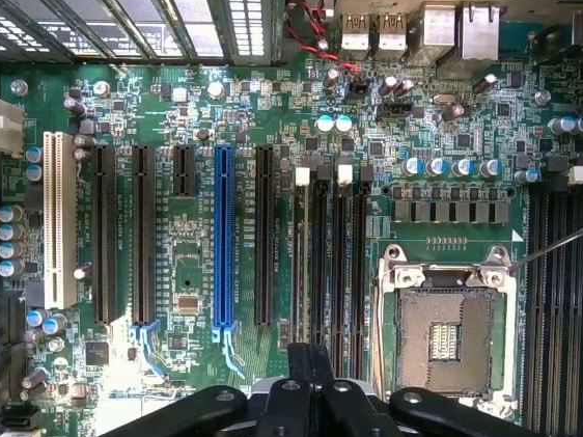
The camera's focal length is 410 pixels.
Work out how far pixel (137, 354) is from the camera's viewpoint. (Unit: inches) 8.2
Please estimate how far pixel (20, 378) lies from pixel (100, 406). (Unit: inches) 1.7
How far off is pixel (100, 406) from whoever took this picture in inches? 8.1
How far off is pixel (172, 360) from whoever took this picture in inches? 8.3
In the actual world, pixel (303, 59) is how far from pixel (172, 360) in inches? 6.7
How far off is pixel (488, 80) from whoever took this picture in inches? 8.1
